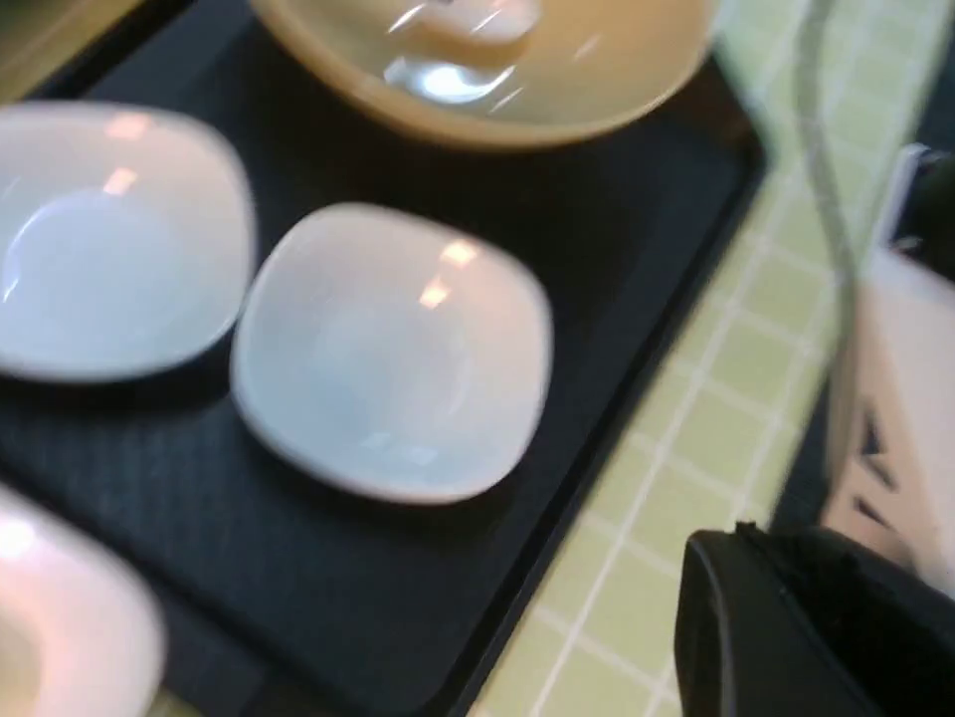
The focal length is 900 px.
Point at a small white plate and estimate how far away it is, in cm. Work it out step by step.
Position in the image: (393, 350)
Edge pixels: (244, 310), (542, 405)
Span in pixels = √((542 − 244)² + (405 − 310)²) = 313 px
Actual span ≈ 12.9 cm
Distance = focal length × actual span / span in pixels = 900 × 12.9 / 313 = 37.1 cm
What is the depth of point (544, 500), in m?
0.388
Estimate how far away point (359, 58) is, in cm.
44.3
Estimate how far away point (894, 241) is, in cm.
50.1
